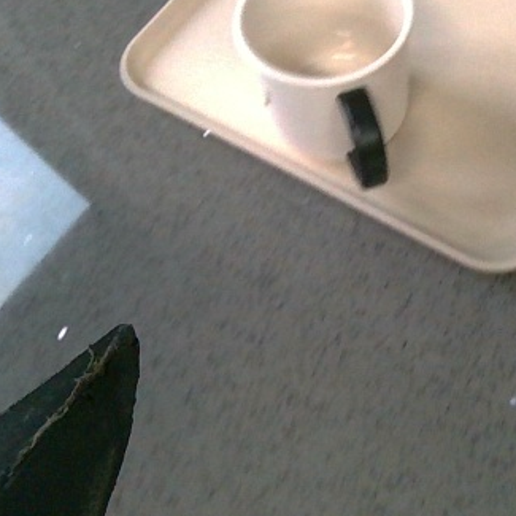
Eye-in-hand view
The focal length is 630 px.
**Does the mug lie closer than 13 centimeters to the tips of the claw? Yes or no?**
no

